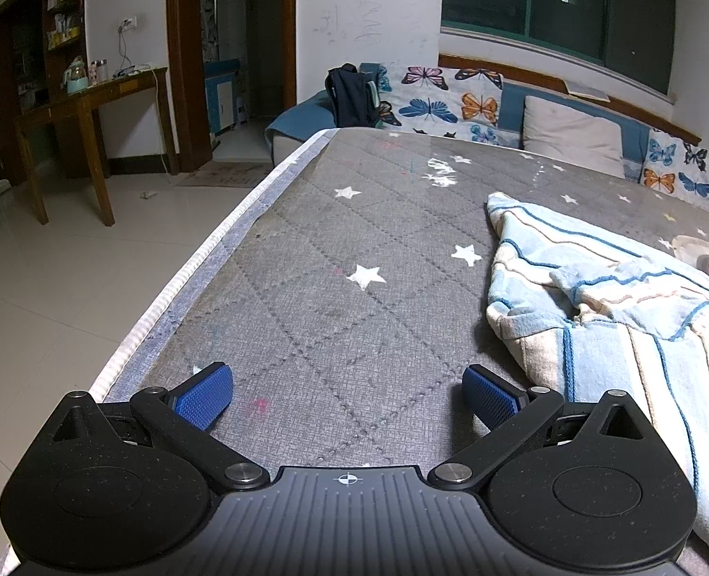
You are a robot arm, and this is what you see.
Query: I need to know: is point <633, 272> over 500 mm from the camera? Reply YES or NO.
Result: NO
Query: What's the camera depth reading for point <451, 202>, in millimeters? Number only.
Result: 312
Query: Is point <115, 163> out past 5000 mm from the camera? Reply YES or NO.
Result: NO
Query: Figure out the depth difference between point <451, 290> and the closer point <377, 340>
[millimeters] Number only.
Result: 33
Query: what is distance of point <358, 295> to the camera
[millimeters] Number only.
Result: 206
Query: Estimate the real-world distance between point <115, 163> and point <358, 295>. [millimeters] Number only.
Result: 2880
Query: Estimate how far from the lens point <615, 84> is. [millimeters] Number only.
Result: 1763
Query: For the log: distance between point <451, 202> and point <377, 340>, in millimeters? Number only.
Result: 187
